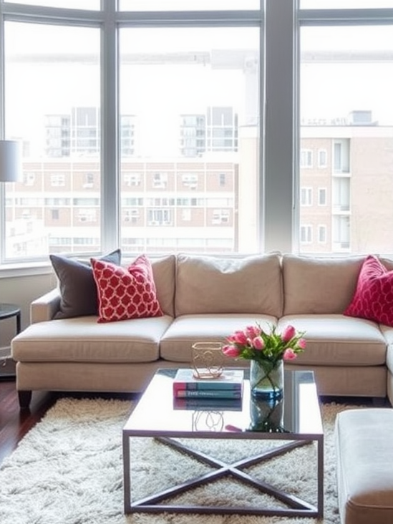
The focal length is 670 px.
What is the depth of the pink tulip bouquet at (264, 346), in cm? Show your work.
Edges: (224, 343), (306, 345)
True size: about 32.8 cm
Size in the image = sqrt((306 - 224)^2 + (345 - 343)^2) = 82 px
Distance = focal length * true size / size in the image = 670 * 32.8 / 82 = 268.0 cm
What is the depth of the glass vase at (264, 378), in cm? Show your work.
Edges: (266, 360), (266, 401)
True size: about 16.9 cm
Size in the image = 401 - 360 = 41 px
Distance = focal length * true size / size in the image = 670 * 16.9 / 41 = 276.2 cm
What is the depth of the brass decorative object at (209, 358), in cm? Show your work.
Edges: (207, 341), (207, 380)
True size: about 18.5 cm
Size in the image = 380 - 341 = 39 px
Distance = focal length * true size / size in the image = 670 * 18.5 / 39 = 317.8 cm
